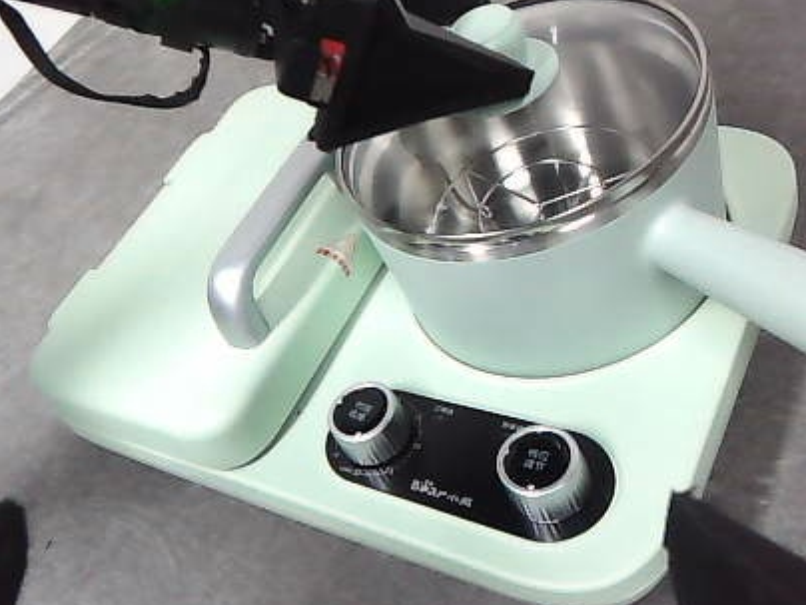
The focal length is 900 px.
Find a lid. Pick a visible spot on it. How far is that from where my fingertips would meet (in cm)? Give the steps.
Where the fingertips would meet: at (352, 526), depth ≈ 12.3 cm
Lid: at (495, 182), depth ≈ 40.6 cm
Forward = object depth - fingertip depth = 40.6 - 12.3 = 28.3 cm
Right of the fingertips ≈ 6.7 cm
Down from the fingertips ≈ -8.7 cm
Distance = sqrt(forward^2 + right^2 + down^2) = sqrt(28.3^2 + 6.7^2 + (-8.7)^2) = 30.4 cm
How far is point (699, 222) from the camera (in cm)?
33.3
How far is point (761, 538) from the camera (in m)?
0.11
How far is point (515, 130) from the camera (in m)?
0.40
